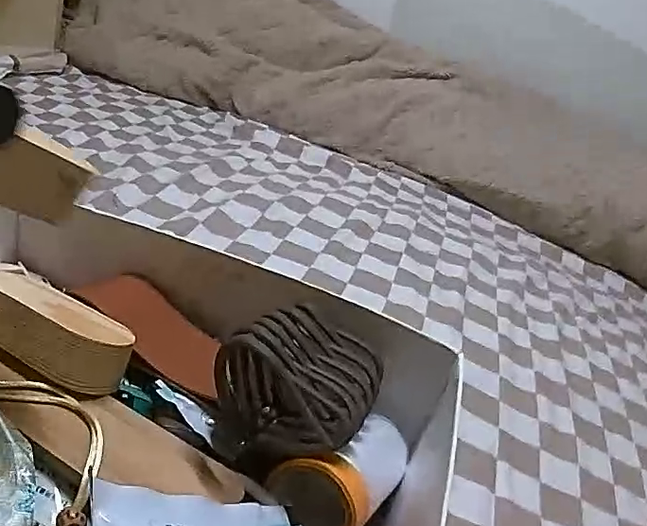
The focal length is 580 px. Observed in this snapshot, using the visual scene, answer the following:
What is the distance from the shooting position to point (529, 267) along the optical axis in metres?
0.78

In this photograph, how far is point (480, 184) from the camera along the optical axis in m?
0.93

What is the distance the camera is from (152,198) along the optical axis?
617 millimetres

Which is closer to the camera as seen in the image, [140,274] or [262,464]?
[262,464]

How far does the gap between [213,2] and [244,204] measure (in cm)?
54.8

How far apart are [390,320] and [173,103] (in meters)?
0.81

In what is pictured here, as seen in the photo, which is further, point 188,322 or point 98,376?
point 188,322

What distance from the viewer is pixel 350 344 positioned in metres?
0.28

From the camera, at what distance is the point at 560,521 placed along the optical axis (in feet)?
1.18

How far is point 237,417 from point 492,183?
789 mm

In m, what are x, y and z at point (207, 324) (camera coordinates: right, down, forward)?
(-0.061, 0.032, 0.301)

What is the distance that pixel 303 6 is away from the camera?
104.0cm

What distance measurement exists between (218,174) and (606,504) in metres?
0.56

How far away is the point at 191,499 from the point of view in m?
0.17

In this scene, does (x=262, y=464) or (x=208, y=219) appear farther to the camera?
(x=208, y=219)

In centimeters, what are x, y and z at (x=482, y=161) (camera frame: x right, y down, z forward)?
(26.6, -17.6, 94.0)

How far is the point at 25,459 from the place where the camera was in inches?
7.03

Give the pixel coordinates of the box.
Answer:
(424, 484)
